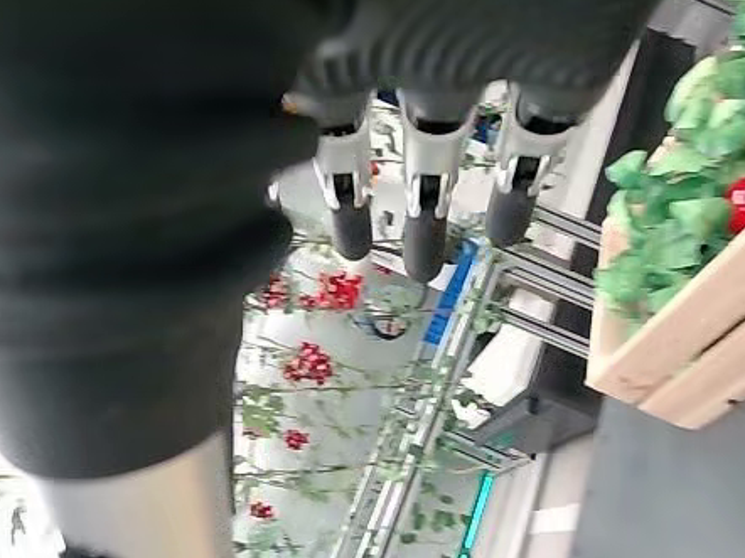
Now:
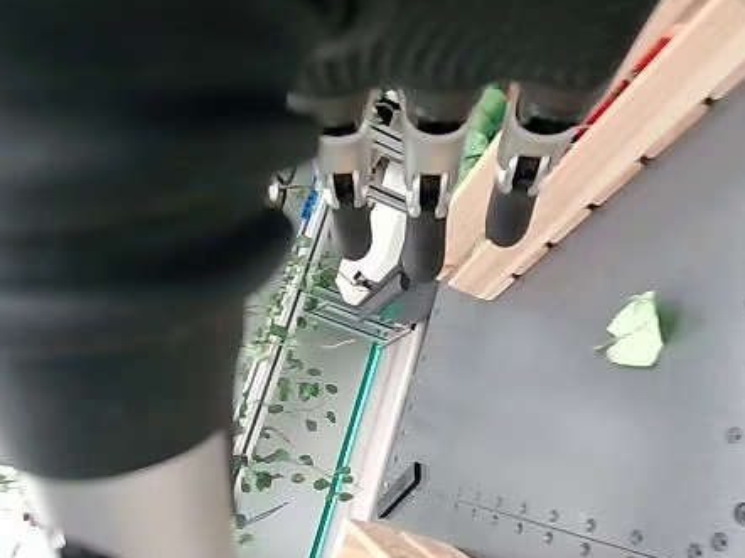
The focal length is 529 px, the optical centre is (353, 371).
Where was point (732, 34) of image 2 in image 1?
out of view
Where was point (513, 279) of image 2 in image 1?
[729, 405]
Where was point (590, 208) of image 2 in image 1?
out of view
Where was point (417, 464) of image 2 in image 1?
out of view
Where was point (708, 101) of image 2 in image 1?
out of view
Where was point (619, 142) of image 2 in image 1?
out of view
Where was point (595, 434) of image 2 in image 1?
out of view
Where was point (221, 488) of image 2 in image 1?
on the gripper
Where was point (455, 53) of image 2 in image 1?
on the gripper
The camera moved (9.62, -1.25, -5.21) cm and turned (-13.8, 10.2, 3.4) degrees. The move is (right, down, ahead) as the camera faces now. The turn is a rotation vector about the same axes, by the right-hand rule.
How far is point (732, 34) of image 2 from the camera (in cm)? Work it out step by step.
In image 1: out of view, so can't triangulate
Depth ≈ 43.1 cm
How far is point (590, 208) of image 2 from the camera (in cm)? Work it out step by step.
In image 1: out of view, so can't triangulate
Depth ≈ 60.1 cm
